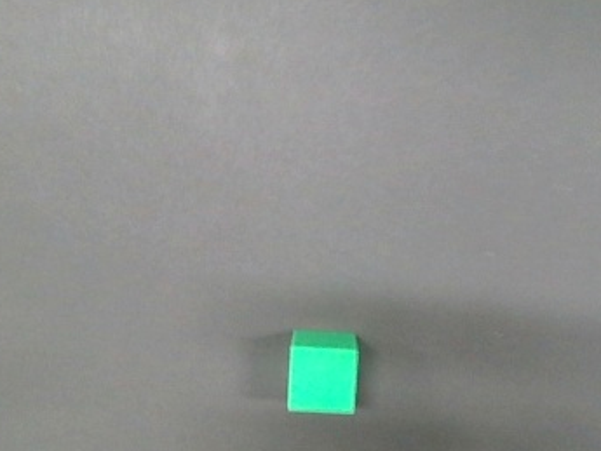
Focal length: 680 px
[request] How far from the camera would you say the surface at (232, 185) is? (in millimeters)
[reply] 370
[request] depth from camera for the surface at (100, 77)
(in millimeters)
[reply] 366
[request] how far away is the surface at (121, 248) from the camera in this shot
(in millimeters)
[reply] 375
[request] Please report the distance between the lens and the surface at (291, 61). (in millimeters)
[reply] 362
